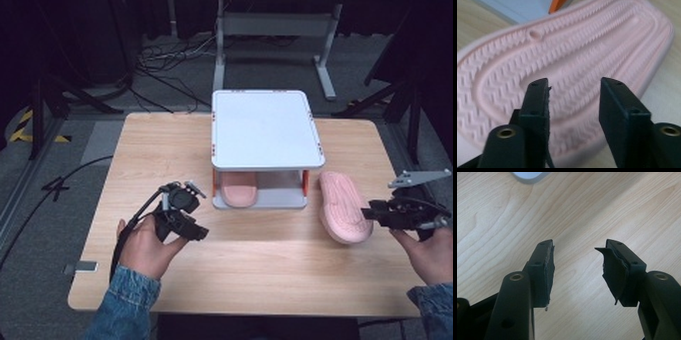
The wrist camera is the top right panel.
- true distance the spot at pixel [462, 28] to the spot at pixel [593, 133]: 8 inches
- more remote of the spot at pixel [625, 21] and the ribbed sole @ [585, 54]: The spot at pixel [625, 21]
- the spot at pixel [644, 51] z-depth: 8 inches
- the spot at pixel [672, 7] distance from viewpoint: 11 inches
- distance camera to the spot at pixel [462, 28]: 10 inches
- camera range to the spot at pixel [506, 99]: 5 inches
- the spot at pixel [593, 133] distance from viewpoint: 5 inches
